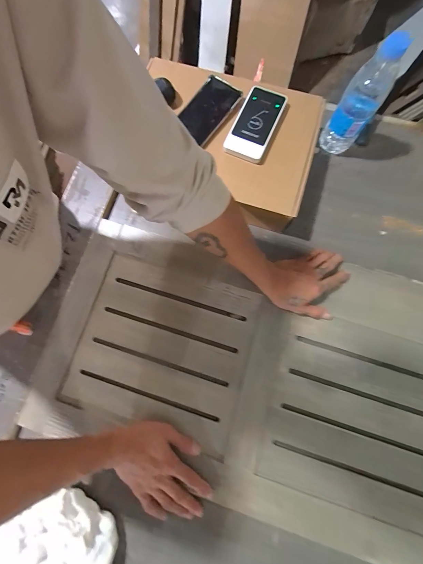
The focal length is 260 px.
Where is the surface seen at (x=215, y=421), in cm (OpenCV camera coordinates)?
(0.5, 23.3, 46.0)

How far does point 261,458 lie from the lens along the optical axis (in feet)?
1.484

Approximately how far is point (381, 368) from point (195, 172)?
18.26 inches

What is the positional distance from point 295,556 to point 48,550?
36.9cm

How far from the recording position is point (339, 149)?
51.7 cm

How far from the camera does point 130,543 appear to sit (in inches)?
17.42

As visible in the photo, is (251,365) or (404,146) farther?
(404,146)

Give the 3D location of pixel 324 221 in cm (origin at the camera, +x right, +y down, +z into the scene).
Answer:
(23.1, -12.8, 52.4)

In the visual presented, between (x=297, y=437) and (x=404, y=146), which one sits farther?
(x=404, y=146)

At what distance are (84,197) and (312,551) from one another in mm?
723

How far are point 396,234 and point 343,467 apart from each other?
0.428 metres

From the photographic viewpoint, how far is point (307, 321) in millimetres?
483

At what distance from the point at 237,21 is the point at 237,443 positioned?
1.623 m

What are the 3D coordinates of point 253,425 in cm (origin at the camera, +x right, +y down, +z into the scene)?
(6.9, 23.7, 45.9)

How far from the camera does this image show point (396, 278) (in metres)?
0.497

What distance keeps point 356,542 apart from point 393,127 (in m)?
0.764

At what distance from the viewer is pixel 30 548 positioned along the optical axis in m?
0.408

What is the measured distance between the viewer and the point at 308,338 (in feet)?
1.582

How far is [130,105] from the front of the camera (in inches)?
6.86

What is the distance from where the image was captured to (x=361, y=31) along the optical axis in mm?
1378

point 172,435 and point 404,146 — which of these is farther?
point 404,146
